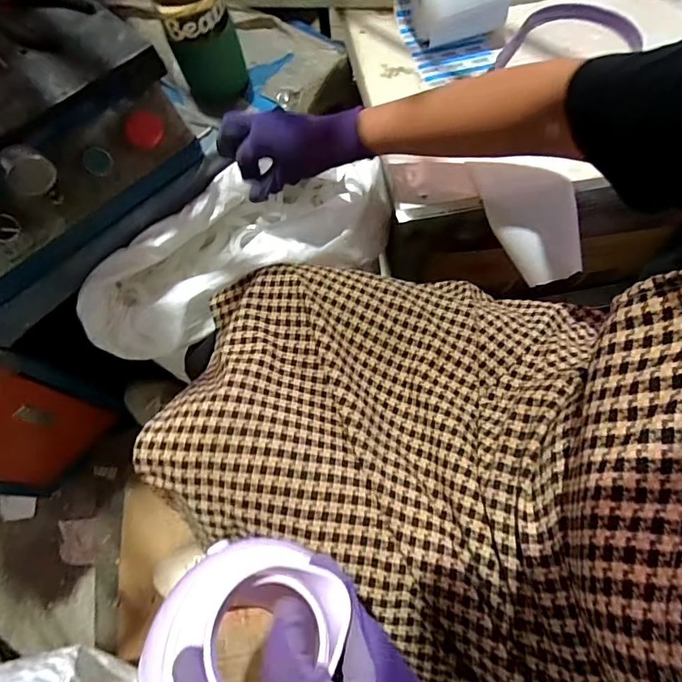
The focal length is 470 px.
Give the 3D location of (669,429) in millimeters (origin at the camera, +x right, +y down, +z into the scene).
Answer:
(163, 43, 236)

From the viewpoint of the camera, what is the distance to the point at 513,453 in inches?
15.48

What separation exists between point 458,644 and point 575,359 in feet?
0.834

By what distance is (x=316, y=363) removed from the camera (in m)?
0.483

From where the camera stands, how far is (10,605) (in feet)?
3.100

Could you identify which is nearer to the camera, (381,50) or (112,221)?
(112,221)

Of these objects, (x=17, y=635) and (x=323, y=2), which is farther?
(x=17, y=635)

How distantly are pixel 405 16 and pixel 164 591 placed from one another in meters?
0.977

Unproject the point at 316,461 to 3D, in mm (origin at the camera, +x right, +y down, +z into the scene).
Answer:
(-21, 101, 416)

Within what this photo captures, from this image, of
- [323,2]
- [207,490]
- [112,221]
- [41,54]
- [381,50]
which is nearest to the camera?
[207,490]

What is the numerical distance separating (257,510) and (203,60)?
553 millimetres

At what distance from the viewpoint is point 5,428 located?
73.0cm

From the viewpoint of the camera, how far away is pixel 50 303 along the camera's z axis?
58.7 cm

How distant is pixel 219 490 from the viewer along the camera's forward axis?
41.3 cm

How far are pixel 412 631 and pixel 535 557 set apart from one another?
12.7 centimetres

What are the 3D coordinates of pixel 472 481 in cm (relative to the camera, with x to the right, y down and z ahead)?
(11.0, 11.6, 40.6)

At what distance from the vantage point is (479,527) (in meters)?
0.391

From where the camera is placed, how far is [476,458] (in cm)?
41.9

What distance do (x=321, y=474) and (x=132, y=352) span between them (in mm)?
330

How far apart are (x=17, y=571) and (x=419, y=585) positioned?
923mm

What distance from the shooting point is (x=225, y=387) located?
0.436 m

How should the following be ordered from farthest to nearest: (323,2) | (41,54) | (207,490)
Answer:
(323,2) → (41,54) → (207,490)
